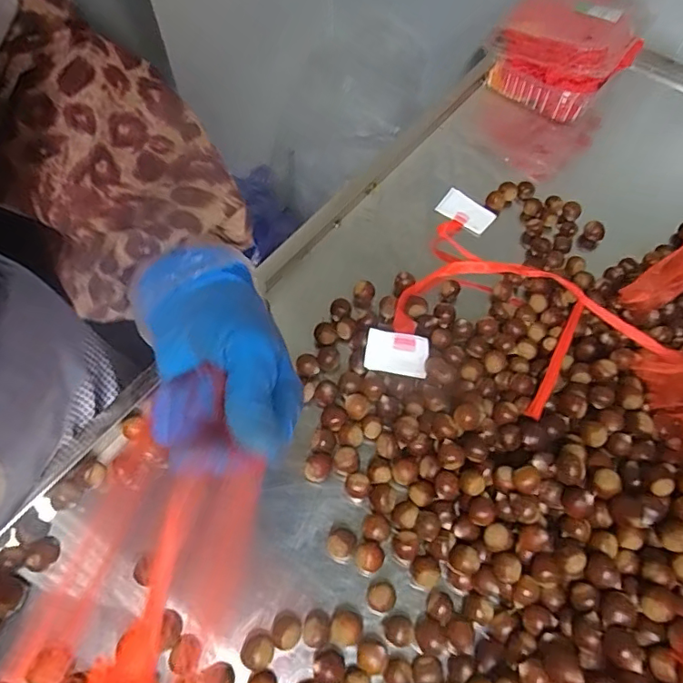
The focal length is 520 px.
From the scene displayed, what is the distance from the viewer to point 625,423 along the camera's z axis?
16.87 inches

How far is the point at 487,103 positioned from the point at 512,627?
66.2cm

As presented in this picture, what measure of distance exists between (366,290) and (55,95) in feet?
1.054

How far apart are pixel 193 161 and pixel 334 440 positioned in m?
0.268

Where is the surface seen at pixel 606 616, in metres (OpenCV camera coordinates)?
(0.181, 0.186, 0.353)

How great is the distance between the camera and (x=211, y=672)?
0.394 m

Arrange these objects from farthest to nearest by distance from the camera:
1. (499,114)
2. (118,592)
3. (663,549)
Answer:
(499,114) → (118,592) → (663,549)

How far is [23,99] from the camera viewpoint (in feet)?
0.941

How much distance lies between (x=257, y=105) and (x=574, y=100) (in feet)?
2.408

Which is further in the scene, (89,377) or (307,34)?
(307,34)

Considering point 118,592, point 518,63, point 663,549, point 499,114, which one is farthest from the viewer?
point 499,114

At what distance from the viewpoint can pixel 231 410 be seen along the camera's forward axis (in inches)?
8.80

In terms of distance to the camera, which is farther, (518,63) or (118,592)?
(518,63)

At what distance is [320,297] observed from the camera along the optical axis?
587 mm

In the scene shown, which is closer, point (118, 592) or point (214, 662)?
point (214, 662)

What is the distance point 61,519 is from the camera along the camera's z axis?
0.467 m

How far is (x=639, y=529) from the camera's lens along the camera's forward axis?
1.253 feet

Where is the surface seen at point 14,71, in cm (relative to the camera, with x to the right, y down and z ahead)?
(-17.0, -14.2, 28.1)

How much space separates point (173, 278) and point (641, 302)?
1.538 ft

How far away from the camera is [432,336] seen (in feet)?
1.688

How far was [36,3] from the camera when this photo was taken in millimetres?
275

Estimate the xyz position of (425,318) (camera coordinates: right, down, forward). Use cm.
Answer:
(8.6, -2.4, 51.9)

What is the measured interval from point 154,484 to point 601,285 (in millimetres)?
487
